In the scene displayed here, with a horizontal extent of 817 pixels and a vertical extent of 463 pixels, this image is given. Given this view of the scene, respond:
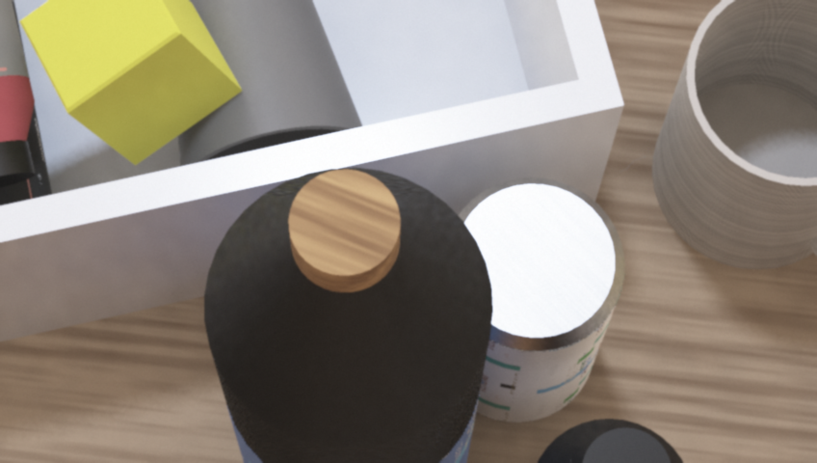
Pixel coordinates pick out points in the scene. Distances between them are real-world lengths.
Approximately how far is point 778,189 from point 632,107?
5.11 inches

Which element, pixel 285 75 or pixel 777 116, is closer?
pixel 285 75

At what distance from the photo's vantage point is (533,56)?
2.871 feet

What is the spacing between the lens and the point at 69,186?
89.1cm

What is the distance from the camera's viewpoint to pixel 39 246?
0.774 m

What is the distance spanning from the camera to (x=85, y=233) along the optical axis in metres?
0.773

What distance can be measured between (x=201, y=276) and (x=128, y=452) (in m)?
0.079

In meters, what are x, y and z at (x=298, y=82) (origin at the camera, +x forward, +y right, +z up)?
(0.829, -0.044, 0.059)

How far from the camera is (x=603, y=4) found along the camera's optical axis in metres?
0.923

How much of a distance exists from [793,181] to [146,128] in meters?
0.248

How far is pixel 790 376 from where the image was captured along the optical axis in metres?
0.872

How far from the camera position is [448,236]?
2.045ft

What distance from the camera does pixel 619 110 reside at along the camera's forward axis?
78.4 centimetres

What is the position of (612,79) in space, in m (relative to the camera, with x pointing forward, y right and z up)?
(0.783, 0.076, 0.057)

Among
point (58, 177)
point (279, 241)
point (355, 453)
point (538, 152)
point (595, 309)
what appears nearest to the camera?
point (279, 241)

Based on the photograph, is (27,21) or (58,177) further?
(58,177)

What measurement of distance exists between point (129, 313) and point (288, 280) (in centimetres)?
30.1

